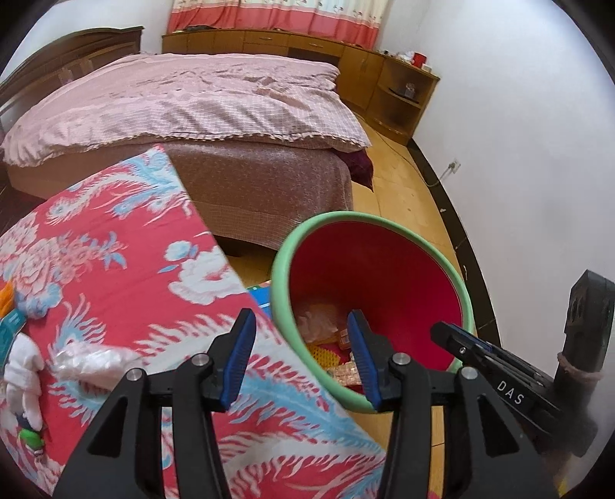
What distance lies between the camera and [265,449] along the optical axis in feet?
0.378

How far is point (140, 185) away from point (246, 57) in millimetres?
1776

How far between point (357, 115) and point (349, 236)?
242.2 cm

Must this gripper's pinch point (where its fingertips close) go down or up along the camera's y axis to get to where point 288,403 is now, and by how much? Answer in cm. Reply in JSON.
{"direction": "down", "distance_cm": 6.8}

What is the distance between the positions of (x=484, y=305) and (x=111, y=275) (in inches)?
50.26

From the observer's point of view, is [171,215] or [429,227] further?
[429,227]

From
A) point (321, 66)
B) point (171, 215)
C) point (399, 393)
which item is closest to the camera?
point (399, 393)

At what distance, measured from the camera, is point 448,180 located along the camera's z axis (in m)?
1.323

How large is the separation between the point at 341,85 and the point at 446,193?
5.824ft

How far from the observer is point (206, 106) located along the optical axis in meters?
0.514

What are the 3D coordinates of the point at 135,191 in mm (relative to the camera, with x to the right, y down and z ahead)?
(-208, -77, 230)

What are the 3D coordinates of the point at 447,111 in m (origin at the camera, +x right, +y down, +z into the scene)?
(1.093, -1.092, 1.312)

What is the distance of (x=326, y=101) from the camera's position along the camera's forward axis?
1.901ft

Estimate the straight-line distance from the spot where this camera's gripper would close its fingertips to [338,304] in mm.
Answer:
339

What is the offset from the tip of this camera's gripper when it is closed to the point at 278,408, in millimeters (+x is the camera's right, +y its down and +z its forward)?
(-18, 70, 5)

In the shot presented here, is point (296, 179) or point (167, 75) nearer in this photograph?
point (296, 179)

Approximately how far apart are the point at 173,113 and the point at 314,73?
2.897 feet

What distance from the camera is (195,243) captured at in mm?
204

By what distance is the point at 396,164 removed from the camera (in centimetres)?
165.6

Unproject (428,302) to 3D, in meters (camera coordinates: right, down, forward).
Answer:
(0.183, 0.071, 0.312)

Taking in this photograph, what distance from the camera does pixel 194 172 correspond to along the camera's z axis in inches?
21.46

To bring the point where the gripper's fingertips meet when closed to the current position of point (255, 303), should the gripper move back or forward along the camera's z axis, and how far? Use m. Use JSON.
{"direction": "forward", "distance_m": 0.051}

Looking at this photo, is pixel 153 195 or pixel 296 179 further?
pixel 296 179

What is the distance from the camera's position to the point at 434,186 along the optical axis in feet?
4.852

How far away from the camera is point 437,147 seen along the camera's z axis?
146.7cm

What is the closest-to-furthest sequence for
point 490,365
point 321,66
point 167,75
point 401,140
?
point 490,365
point 167,75
point 321,66
point 401,140

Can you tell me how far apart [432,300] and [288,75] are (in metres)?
1.156
